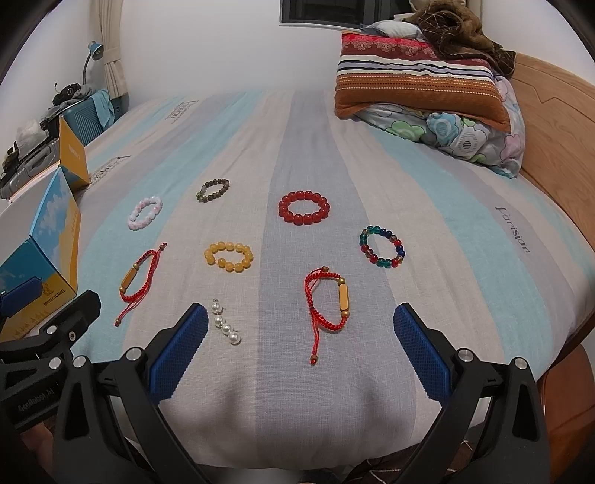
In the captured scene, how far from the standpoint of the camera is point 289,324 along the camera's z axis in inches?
8.13

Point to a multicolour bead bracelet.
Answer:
(382, 251)

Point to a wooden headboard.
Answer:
(558,130)

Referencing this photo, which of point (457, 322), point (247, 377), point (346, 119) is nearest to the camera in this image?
point (247, 377)

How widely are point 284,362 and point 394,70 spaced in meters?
0.879

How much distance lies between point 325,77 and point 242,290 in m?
1.173

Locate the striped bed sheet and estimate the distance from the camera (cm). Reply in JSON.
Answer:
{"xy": [298, 149], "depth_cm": 51.5}

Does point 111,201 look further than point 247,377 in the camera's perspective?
Yes

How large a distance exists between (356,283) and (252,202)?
0.636 ft

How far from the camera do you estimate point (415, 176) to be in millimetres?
451

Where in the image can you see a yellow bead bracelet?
(229, 257)

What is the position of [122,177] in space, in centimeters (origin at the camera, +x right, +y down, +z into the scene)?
(-44.0, -15.9, 40.9)

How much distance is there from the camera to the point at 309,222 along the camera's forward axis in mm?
310

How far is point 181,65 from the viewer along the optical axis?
0.834 metres

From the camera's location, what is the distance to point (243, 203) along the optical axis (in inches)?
13.11

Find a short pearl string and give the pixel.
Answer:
(226, 327)

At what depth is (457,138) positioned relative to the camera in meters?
0.558

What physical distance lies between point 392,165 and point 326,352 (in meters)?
0.449

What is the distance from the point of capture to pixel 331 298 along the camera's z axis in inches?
9.05

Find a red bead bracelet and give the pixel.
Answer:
(304, 207)

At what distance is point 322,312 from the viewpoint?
217 millimetres

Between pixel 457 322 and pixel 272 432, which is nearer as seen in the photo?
pixel 272 432

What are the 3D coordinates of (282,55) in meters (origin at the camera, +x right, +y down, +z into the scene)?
(-0.110, -0.944, 0.870)
